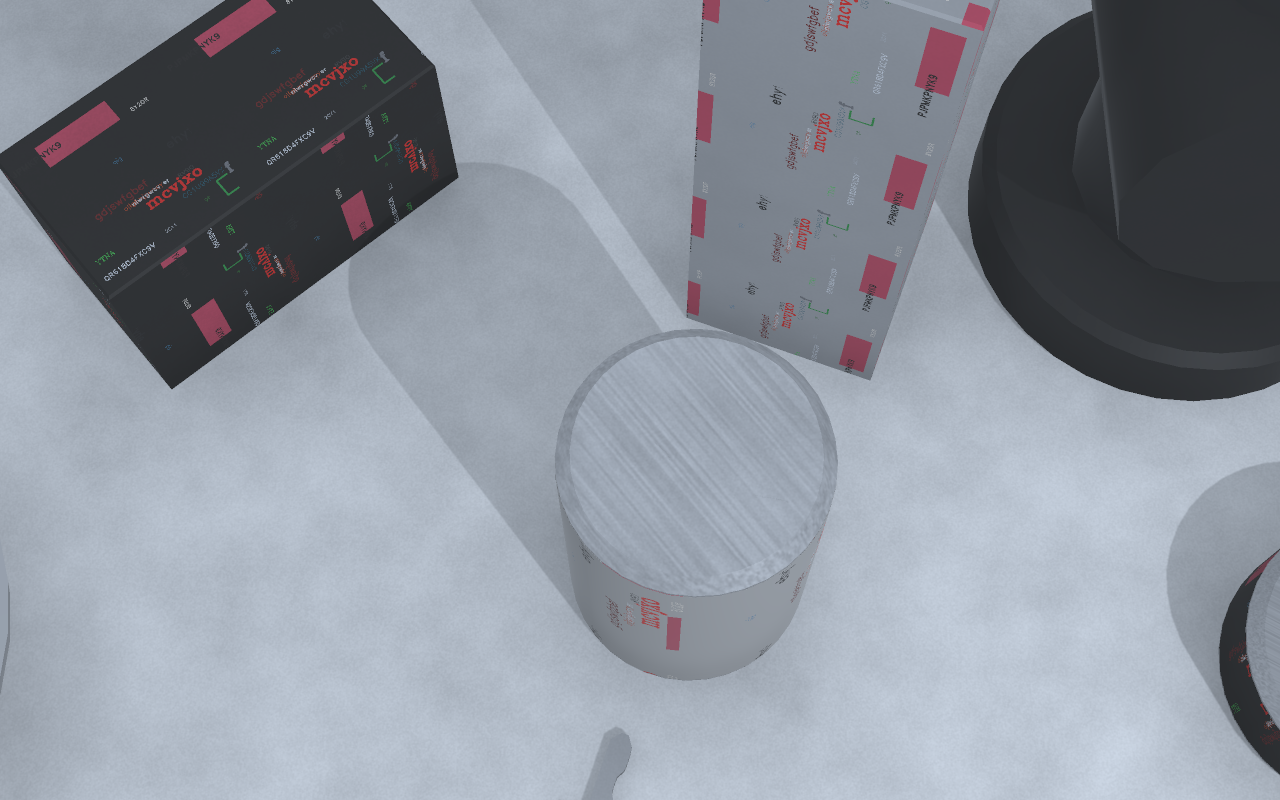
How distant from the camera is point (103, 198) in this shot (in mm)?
517

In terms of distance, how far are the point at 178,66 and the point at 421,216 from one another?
100 mm

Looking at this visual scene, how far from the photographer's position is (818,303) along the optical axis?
534 millimetres

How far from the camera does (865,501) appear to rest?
0.558 meters

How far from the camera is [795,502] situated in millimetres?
443

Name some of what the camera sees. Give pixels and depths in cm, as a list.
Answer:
- can (693,499): 44.4 cm

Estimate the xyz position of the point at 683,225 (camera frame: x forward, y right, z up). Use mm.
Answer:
(595, 15, 60)

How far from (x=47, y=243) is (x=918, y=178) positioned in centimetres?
31.2

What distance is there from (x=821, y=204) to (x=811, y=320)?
0.076m

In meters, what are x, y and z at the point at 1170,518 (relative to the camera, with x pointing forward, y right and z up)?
(0.556, 0.171, -0.038)

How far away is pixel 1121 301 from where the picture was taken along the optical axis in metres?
0.545

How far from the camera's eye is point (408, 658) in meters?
0.540

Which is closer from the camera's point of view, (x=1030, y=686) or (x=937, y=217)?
(x=1030, y=686)

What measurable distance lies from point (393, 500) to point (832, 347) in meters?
0.150

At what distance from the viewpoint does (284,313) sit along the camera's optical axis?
0.583 meters

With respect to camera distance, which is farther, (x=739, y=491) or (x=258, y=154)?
(x=258, y=154)

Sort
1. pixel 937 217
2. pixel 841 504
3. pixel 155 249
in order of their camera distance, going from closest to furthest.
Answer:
1. pixel 155 249
2. pixel 841 504
3. pixel 937 217

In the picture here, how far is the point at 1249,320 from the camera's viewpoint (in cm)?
54.3
